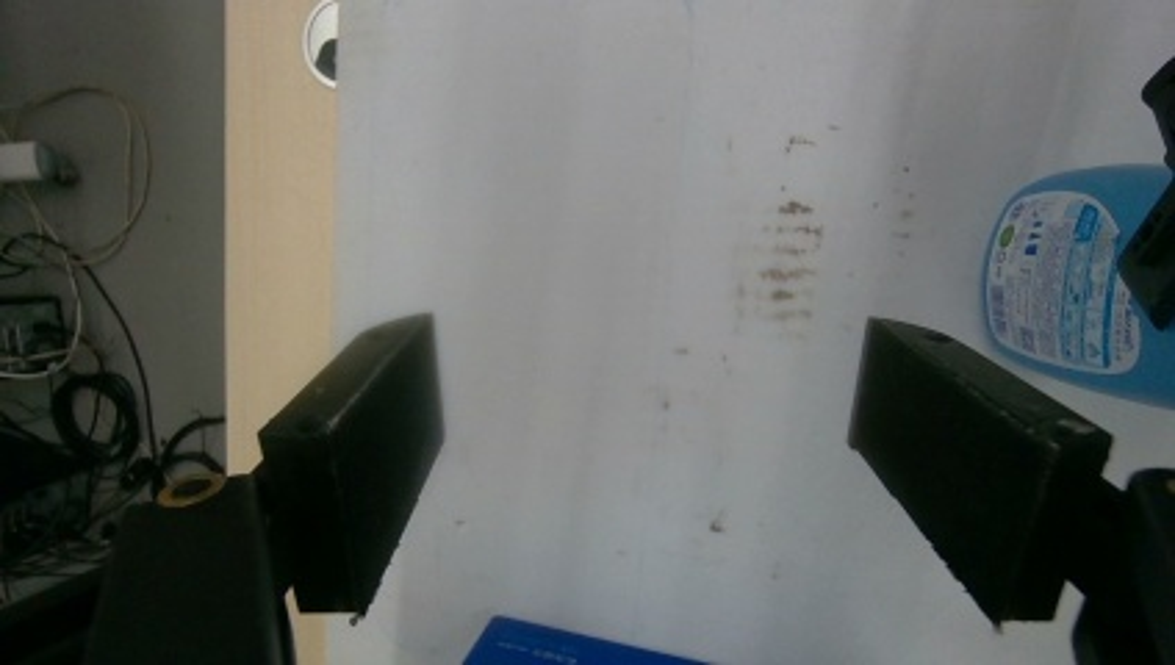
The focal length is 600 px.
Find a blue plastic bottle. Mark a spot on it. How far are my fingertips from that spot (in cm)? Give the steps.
Where the fingertips would meet: at (642, 367), depth ~ 11.2 cm
Blue plastic bottle: at (1065, 325), depth ~ 22.9 cm
Forward = object depth - fingertip depth = 22.9 - 11.2 = 11.7 cm
Right of the fingertips ~ 17.4 cm
Down from the fingertips ~ -0.9 cm
Straight-line distance = sqrt(forward**2 + right**2 + down**2) = sqrt(11.7**2 + 17.4**2 + (-0.9)**2) = 21.0 cm
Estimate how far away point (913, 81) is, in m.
0.291
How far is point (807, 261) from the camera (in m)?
0.312
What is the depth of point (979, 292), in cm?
29.7
